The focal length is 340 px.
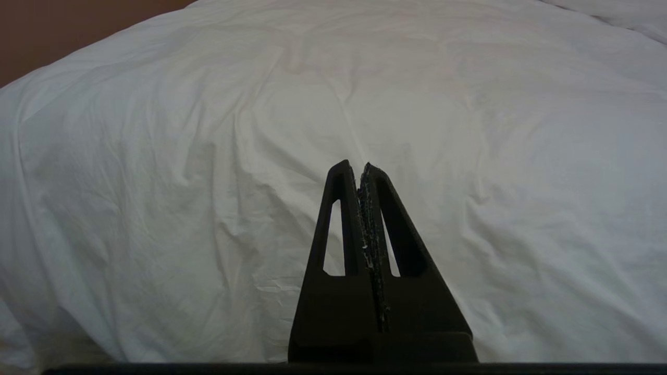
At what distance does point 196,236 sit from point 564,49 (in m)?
0.811

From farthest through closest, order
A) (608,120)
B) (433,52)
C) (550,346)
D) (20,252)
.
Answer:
(433,52)
(20,252)
(608,120)
(550,346)

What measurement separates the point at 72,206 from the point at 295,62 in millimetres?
384

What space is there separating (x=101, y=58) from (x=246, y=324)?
1.693 ft

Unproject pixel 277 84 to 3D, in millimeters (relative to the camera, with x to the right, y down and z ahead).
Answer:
(-76, -143, 464)

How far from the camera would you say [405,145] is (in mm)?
394

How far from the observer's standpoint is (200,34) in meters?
0.698

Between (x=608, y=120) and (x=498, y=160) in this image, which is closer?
(x=498, y=160)

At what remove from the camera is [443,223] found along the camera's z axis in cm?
37.2

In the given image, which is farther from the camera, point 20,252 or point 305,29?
point 305,29

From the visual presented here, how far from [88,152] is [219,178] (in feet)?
0.623

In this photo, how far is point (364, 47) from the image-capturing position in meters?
0.649

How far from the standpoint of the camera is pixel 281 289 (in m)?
0.417

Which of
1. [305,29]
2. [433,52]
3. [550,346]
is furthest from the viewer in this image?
[305,29]

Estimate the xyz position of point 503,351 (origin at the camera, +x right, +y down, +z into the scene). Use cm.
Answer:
(20.3, 19.4, 39.5)

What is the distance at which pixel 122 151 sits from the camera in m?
0.427

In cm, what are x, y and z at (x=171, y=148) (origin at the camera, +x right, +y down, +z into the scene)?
(-19.8, -4.9, 41.4)

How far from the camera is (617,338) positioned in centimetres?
36.6

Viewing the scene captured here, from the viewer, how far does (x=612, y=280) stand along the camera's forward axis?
356mm

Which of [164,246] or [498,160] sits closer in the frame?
[498,160]

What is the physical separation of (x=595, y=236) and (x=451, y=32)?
60.9cm

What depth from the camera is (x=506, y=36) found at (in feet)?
2.569

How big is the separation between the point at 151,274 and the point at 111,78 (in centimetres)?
29.1
